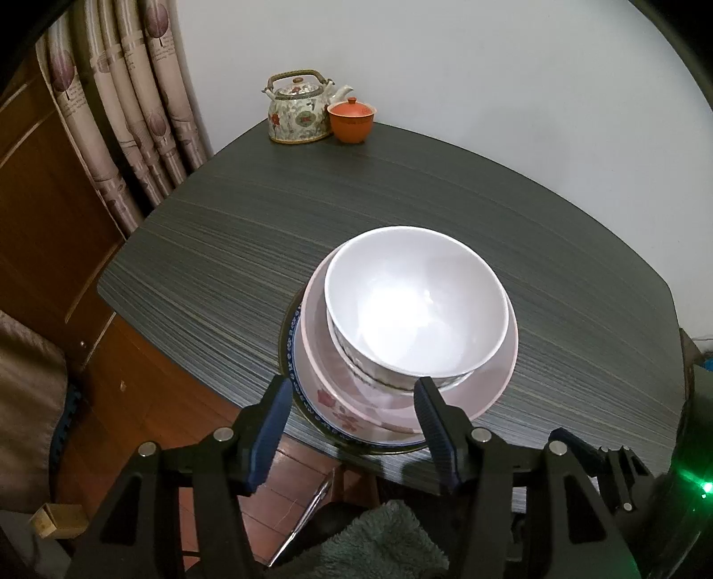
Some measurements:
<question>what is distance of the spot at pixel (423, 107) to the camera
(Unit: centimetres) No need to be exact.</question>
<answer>I'd say 43 centimetres.</answer>
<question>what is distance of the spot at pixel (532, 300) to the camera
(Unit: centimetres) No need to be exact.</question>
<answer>I'd say 29 centimetres.</answer>
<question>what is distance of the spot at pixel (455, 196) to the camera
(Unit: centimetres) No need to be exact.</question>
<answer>I'd say 38 centimetres.</answer>
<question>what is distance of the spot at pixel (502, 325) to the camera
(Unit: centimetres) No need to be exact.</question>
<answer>I'd say 15 centimetres.</answer>
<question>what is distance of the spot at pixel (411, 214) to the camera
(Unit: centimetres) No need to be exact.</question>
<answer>I'd say 35 centimetres.</answer>
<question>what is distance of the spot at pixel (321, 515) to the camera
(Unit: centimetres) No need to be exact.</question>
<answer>I'd say 25 centimetres.</answer>
